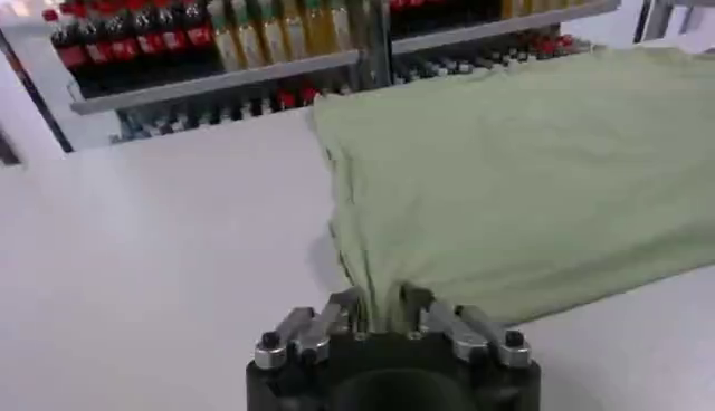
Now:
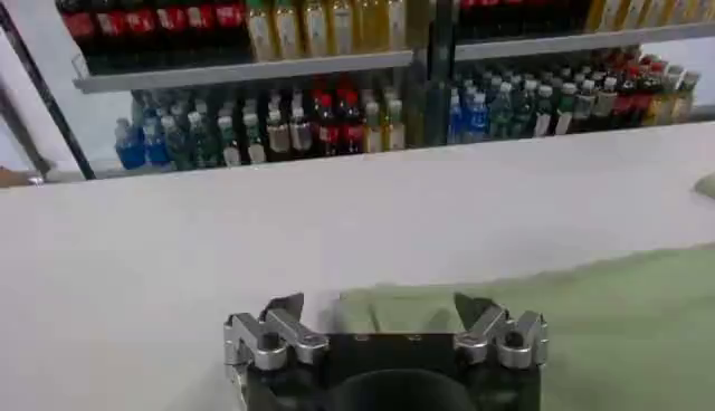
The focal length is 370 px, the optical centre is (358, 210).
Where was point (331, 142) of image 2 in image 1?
hidden
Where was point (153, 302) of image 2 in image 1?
[170, 186]
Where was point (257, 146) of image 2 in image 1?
hidden
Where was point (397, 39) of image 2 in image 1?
[343, 42]
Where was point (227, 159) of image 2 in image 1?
hidden
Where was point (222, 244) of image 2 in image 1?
[210, 159]
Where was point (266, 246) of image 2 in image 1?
[238, 156]
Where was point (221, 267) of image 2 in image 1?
[210, 168]
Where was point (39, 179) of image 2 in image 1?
hidden
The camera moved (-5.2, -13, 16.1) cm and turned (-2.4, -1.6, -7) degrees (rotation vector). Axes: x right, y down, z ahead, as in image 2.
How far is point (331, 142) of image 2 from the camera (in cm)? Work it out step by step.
In image 1: hidden, so can't triangulate
Depth ≈ 113.9 cm
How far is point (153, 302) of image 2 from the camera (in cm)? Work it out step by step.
In image 1: (170, 186)
Lens distortion: small
Corrected for the turn = (170, 186) rotated by (2.4, 1.6, 7) degrees = (187, 149)
Shift in y = 149 − 302 = -153 px
Pixels from centre = 149 − 210 = -61 px
Depth = (focal length × move down − pixels from centre × move ahead) / shift = (370 × (-13) − (-61) × 16.1) / (-153) = (-4810 − (-982.1)) / (-153) = -3827.9 / (-153) = 25.0 cm
